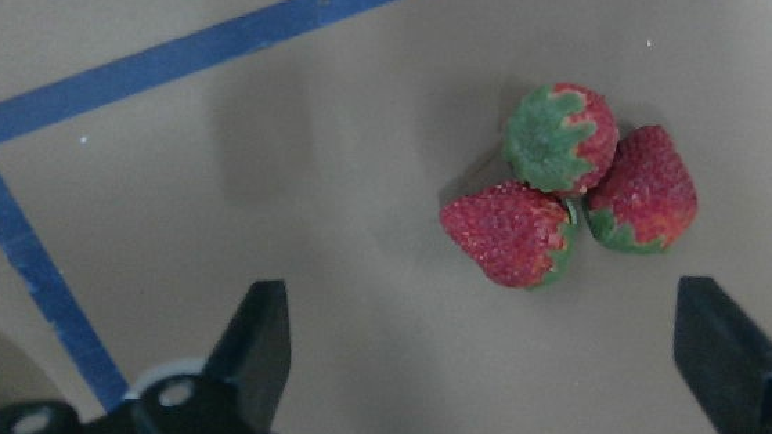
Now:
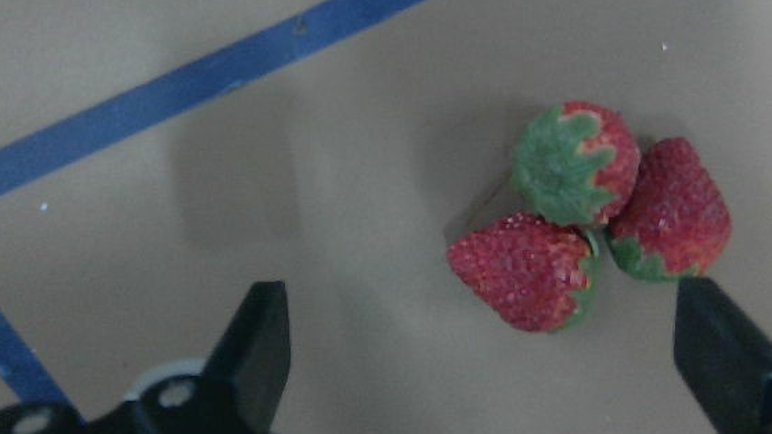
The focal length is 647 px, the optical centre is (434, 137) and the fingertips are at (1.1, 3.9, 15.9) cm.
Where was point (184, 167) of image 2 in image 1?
[213, 115]
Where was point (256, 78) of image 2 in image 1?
[282, 40]
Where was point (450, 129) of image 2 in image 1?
[451, 100]
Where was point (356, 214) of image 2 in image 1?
[362, 172]
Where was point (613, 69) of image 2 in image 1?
[601, 60]
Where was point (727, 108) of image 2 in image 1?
[702, 103]
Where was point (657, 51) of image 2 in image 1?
[642, 47]
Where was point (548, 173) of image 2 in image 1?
[536, 143]
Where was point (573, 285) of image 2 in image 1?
[551, 245]
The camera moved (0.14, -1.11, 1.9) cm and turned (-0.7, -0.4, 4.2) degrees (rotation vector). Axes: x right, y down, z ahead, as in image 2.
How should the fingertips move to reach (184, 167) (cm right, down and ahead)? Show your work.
Same point in image 1: (213, 115)
Lens distortion: small
Without the rotation = (213, 115) rotated by (0.7, 0.4, -4.2) degrees = (217, 123)
Shift in y = 123 - 167 = -44 px
Pixels from centre = 123 - 137 = -14 px
Depth = (focal length * move down - pixels from centre * move ahead) / shift = (647 * (-1.11) - (-14) * 1.9) / (-44) = (-718.17 - (-26.6)) / (-44) = -691.57 / (-44) = 15.7 cm
Right of the camera = (x - centre x) * depth / focal length = (184 - 434) * 15.7 / 647 = -6.1 cm
Down from the camera = (y - centre y) * depth / focal length = (167 - 137) * 15.7 / 647 = 0.7 cm
Offset = (right, down, depth) - fingertips = (-6.1, 0.7, 15.7) - (1.1, 3.9, 15.9) = (-7.2, -3.2, -0.2) cm
Would the fingertips close on that exact spot? no
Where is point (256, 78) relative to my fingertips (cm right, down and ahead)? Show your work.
Same point in image 1: (282, 40)
Lens distortion: small
Without the rotation = (282, 40) rotated by (0.7, 0.4, -4.2) degrees = (280, 43)
Shift in y = 43 - 78 = -35 px
Pixels from centre = 43 - 137 = -94 px
Depth = (focal length * move down - pixels from centre * move ahead) / shift = (647 * (-1.11) - (-94) * 1.9) / (-35) = (-718.17 - (-178.6)) / (-35) = -539.57 / (-35) = 15.4 cm
Right of the camera = (x - centre x) * depth / focal length = (256 - 434) * 15.4 / 647 = -4.2 cm
Down from the camera = (y - centre y) * depth / focal length = (78 - 137) * 15.4 / 647 = -1.4 cm
Offset = (right, down, depth) - fingertips = (-4.2, -1.4, 15.4) - (1.1, 3.9, 15.9) = (-5.3, -5.3, -0.5) cm
Would the fingertips close on that exact spot? no
